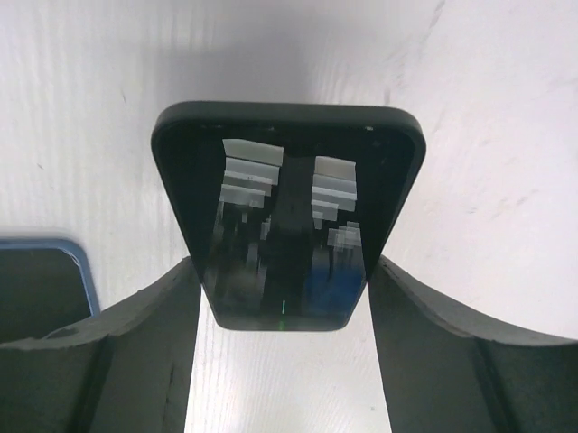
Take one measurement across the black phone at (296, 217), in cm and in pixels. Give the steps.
Physical span ≈ 7.1 cm
Edge pixels: (175, 214), (395, 220)
Span in the image = sqrt((395 - 175)^2 + (220 - 214)^2) = 220 px
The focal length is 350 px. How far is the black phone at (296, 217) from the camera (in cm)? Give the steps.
Depth = focal length * physical span / span in the image = 350 * 7.1 / 220 = 11.3 cm
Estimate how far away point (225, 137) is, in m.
0.09
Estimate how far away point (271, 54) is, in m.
0.15
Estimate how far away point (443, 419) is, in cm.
7.8
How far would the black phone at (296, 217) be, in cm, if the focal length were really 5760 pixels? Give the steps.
Depth = focal length * physical span / span in the image = 5760 * 7.1 / 220 = 185.9 cm
